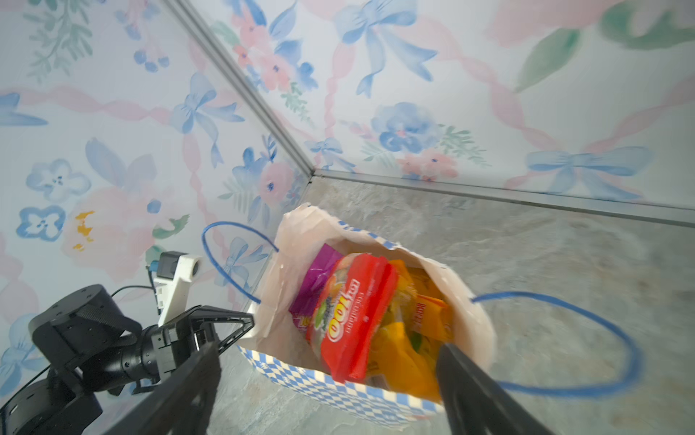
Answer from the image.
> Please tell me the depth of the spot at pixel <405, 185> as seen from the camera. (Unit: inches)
26.0
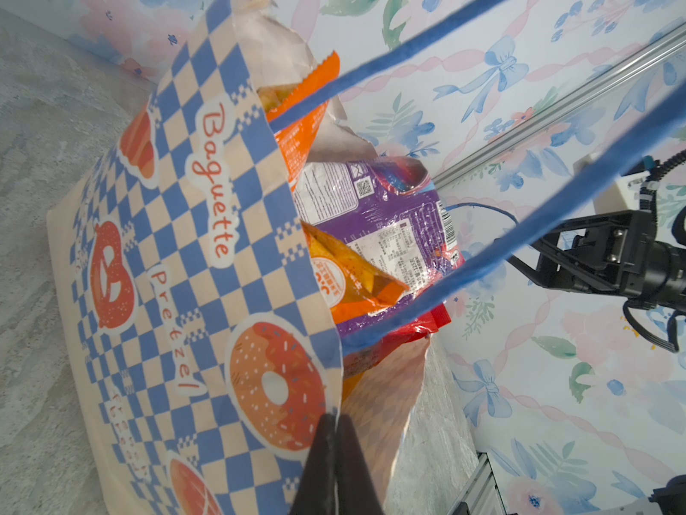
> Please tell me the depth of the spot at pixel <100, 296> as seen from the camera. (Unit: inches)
7.0
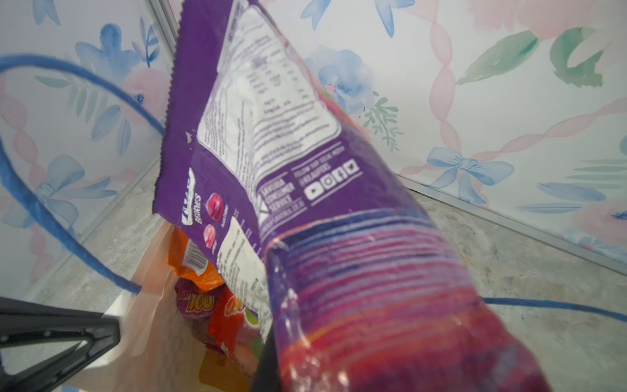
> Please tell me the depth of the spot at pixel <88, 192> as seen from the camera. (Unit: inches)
18.3
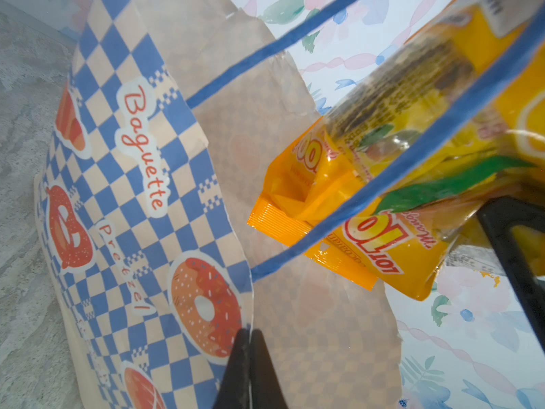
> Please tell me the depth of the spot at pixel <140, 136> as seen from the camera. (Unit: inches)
4.0
